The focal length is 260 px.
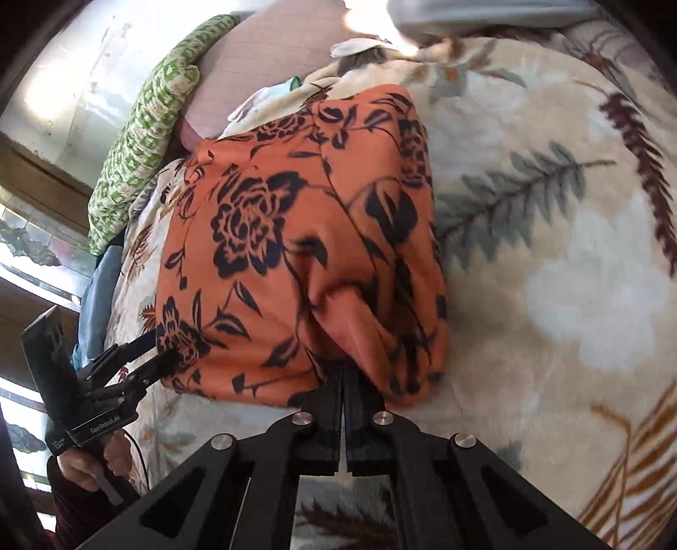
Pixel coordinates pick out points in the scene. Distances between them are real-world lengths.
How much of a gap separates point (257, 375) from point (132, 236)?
2.281 ft

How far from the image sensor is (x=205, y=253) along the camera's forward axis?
5.55 inches

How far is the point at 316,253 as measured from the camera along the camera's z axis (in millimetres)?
101

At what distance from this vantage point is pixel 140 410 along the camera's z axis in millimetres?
246

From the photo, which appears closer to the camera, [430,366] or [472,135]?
[430,366]

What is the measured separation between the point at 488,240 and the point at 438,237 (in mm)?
31

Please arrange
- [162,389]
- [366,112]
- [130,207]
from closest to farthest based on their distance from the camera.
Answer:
[366,112]
[162,389]
[130,207]

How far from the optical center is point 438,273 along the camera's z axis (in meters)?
0.111

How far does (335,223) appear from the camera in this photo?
10.1cm

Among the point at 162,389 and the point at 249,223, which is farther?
the point at 162,389

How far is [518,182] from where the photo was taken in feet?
0.410

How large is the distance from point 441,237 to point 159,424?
331 mm

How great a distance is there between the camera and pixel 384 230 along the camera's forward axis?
0.336 ft

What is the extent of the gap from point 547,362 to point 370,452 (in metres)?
0.084

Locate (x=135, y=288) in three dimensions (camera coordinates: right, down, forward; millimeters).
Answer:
(-409, -19, 391)

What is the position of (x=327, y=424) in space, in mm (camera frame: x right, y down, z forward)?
(-5, 41, 77)

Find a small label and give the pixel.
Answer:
(103, 425)

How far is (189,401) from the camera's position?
0.654 ft
